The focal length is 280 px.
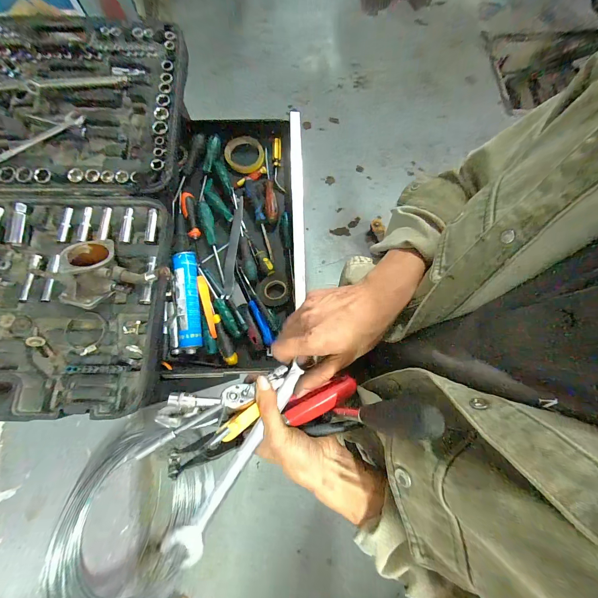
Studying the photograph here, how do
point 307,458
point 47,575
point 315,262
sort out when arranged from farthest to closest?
1. point 315,262
2. point 47,575
3. point 307,458

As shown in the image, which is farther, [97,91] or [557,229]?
[97,91]

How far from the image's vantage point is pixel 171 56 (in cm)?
55.7

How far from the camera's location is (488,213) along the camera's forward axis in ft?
0.825

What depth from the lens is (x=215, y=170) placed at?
68.6 cm

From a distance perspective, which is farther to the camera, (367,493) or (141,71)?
(141,71)

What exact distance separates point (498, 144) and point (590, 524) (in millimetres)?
359

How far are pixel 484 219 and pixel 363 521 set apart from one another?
31.4 cm

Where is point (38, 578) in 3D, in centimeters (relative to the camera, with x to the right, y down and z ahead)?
(-76.2, 81.7, 82.8)

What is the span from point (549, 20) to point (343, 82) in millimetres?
1310

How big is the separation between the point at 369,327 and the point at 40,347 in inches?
20.08

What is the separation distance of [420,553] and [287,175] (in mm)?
695

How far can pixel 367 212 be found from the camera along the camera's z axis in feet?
5.524

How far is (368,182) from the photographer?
67.23 inches

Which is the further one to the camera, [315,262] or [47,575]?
[315,262]

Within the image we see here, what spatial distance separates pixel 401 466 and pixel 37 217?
0.671 m

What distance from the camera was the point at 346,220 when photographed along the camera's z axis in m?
1.686

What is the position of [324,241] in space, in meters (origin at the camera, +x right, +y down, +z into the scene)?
(0.146, -0.332, 1.640)

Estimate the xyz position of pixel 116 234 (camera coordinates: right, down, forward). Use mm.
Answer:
(-326, -116, 506)

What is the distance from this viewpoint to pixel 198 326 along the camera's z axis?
587mm

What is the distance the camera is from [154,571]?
1.234 metres

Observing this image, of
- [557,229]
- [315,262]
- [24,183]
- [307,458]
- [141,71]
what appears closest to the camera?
[557,229]

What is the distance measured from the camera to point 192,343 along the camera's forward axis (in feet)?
1.901
